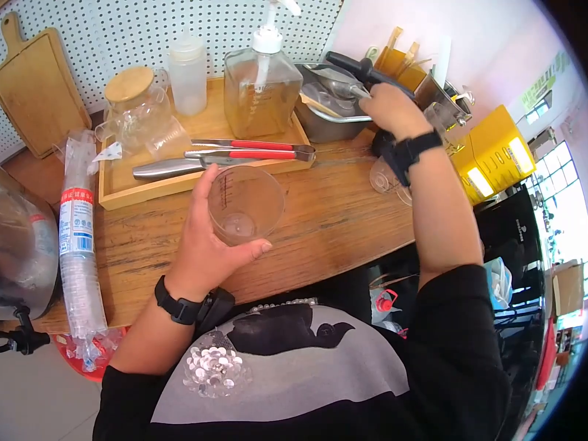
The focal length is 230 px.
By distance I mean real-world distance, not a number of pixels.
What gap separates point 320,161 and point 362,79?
0.24m

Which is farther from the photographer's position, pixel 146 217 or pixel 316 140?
pixel 316 140

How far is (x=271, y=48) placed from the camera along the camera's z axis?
0.24 m

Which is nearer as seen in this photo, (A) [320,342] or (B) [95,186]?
(A) [320,342]

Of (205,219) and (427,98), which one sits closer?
(205,219)

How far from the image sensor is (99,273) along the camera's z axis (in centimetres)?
25.3

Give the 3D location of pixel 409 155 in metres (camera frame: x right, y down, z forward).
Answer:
(0.152, -0.082, 0.258)

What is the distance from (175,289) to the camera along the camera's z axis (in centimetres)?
22.5

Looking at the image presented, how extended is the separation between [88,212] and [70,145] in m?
0.17

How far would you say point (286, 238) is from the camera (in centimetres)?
37.0

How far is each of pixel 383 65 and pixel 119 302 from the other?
806 mm

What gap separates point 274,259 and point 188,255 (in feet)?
0.52

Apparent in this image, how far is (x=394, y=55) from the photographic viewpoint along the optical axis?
1.522ft

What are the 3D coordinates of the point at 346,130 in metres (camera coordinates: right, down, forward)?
(0.118, -0.194, 0.457)

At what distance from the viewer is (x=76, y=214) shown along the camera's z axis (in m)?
0.22

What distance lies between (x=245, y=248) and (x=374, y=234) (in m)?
0.29

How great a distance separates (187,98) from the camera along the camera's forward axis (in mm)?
368

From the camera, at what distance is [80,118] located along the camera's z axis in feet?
0.85

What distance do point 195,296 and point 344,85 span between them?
412 millimetres

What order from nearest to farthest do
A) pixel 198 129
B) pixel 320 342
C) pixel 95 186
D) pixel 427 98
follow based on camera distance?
pixel 320 342 → pixel 95 186 → pixel 198 129 → pixel 427 98

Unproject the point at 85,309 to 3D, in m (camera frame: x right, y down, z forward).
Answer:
(-0.285, 0.129, 0.196)

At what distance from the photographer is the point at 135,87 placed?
23.6 cm

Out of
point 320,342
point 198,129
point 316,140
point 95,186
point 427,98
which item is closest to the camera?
point 320,342
